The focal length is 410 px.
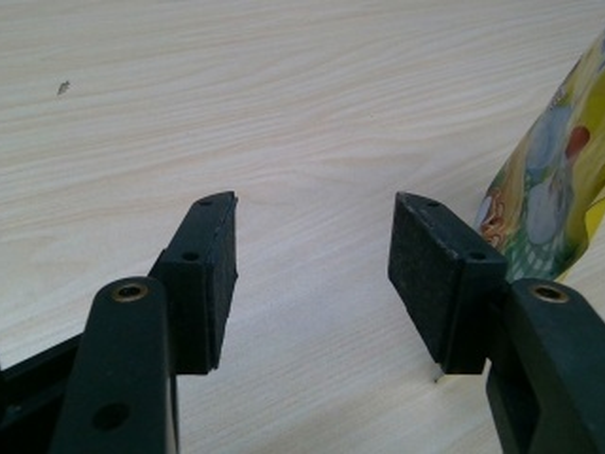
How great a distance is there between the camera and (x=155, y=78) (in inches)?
10.82

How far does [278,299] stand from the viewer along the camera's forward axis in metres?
0.181

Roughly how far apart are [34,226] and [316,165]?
0.148 m

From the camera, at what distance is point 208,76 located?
0.283 meters

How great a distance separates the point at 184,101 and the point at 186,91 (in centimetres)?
1.1

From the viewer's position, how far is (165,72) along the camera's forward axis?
28.1cm

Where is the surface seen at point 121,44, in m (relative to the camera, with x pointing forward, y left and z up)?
(0.297, 0.133, 0.135)

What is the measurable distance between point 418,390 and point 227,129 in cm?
17.7

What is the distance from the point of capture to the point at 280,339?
17.0 centimetres

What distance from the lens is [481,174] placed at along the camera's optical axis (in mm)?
252

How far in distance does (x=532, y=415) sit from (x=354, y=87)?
263mm

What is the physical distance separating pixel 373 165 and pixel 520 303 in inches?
7.13

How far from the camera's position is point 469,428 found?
15.7cm

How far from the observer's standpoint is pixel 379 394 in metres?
0.161

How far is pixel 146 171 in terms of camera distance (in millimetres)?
220

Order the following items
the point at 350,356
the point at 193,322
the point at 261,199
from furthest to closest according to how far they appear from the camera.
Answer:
the point at 261,199, the point at 350,356, the point at 193,322

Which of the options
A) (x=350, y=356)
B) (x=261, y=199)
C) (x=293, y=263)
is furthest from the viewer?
(x=261, y=199)

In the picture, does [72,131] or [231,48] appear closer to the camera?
[72,131]

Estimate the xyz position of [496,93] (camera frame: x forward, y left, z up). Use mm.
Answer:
(315, -146, 101)

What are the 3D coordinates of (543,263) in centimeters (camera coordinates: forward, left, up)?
(9.9, -5.7, -0.9)

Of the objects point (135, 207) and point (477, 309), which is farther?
point (135, 207)

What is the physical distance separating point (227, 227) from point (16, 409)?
0.054 metres

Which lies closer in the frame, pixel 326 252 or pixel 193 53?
pixel 326 252
